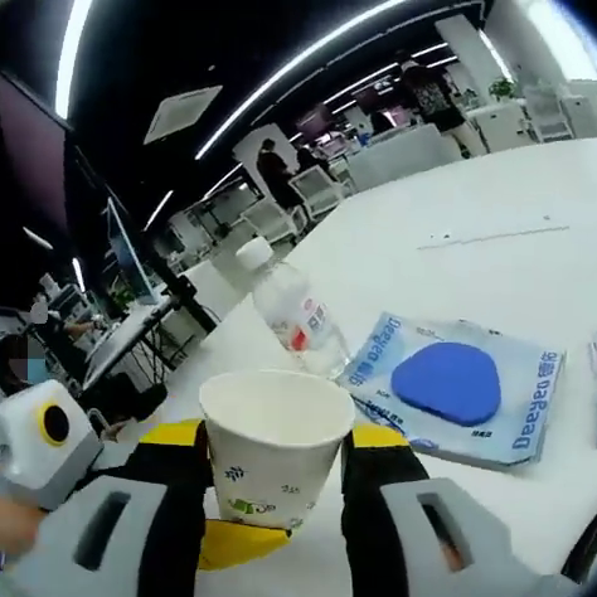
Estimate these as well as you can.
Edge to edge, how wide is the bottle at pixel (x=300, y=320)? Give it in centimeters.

5.1cm.

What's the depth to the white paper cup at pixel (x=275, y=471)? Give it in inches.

3.2in.

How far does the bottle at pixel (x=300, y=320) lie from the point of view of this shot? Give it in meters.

0.246m.

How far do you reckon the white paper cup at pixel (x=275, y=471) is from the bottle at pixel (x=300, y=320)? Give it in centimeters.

17.3cm.

